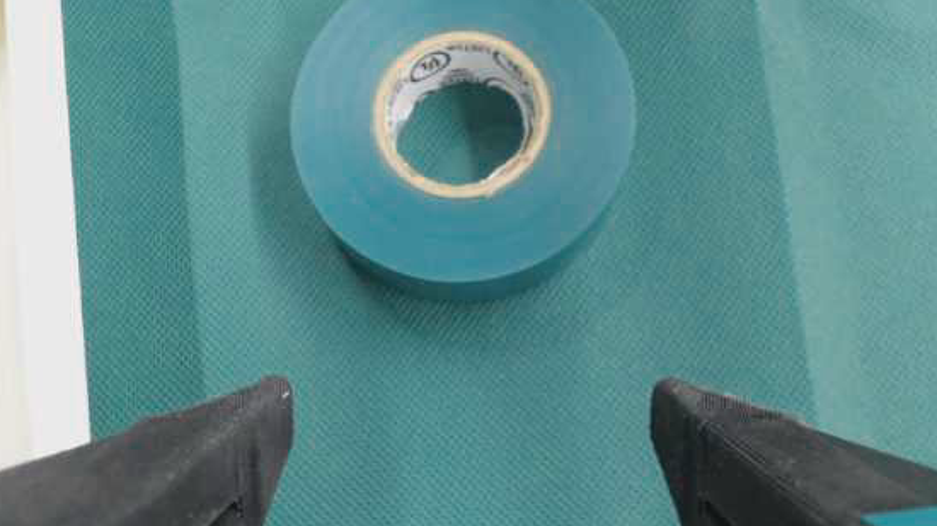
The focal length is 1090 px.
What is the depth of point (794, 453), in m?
0.12
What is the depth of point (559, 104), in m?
0.23
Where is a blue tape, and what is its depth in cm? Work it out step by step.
Position in the image: (438, 247)
Edge pixels: (343, 245), (585, 4)
Span in pixels = √((585 - 343)² + (245 - 4)²) = 342 px
Real span ≈ 7.3 cm
Distance = focal length · real span / span in pixels = 1090 · 7.3 / 342 = 23.3 cm
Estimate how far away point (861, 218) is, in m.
0.23
